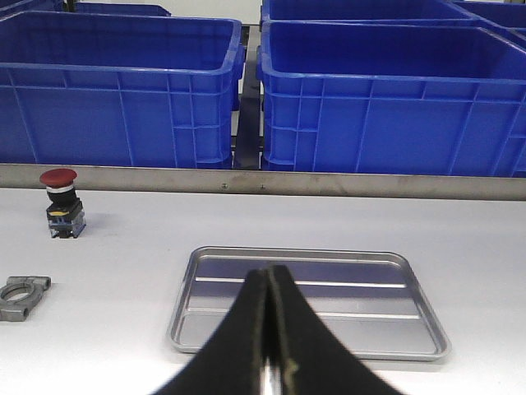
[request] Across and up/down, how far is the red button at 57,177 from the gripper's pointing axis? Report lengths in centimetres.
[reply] Left: 23.3 cm / down: 7.8 cm
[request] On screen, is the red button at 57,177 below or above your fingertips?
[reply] Above
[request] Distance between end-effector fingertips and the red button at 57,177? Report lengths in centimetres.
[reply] 41.4 cm
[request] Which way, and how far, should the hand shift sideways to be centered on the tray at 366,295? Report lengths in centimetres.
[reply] Right: 10.0 cm
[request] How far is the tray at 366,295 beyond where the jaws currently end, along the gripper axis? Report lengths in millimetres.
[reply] 242 mm
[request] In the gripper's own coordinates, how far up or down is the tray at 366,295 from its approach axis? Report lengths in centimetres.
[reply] Down: 17.0 cm
